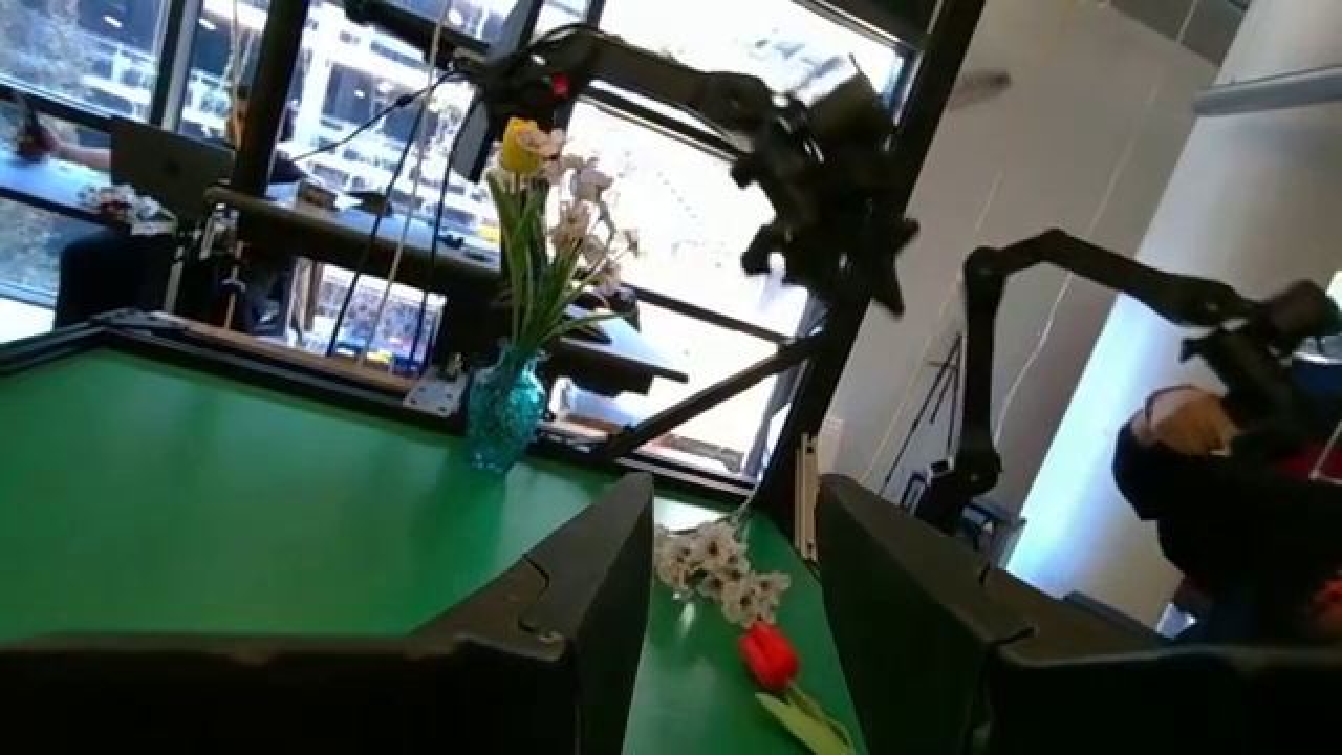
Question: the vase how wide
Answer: roughly 7.9 cm

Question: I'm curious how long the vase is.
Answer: roughly 13.4 cm

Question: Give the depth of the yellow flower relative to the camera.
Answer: roughly 66.1 cm

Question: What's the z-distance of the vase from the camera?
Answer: roughly 71.4 cm

